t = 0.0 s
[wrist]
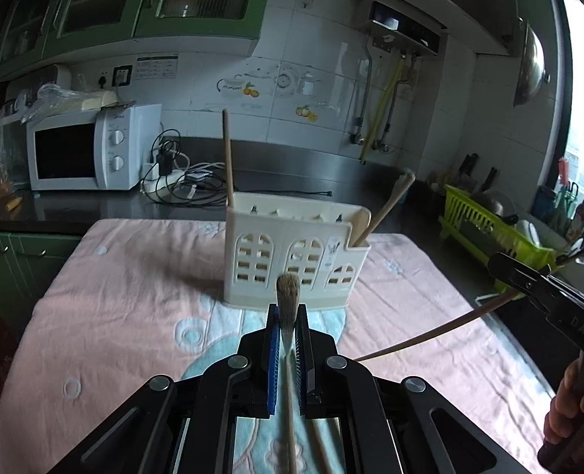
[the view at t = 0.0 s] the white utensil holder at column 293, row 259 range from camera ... 12 inches
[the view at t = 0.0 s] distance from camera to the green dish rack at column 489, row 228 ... 24 inches
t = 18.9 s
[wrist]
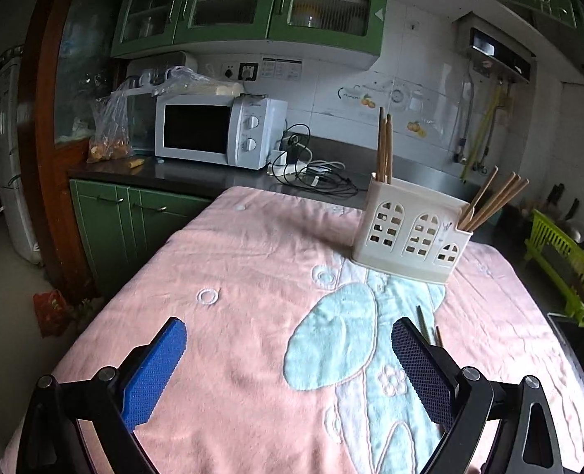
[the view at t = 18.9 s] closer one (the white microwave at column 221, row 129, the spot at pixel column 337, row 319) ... the spot at pixel column 337, row 319
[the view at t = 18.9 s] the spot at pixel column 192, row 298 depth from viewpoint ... 11 inches
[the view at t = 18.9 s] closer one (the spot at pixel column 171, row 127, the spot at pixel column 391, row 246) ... the spot at pixel column 391, row 246
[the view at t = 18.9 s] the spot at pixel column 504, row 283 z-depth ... 17 inches
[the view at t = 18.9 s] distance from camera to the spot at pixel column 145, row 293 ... 11 inches
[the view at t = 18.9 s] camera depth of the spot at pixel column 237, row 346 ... 9 inches
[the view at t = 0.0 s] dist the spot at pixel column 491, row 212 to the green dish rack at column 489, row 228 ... 2 inches
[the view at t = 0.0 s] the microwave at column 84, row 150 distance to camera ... 20 inches
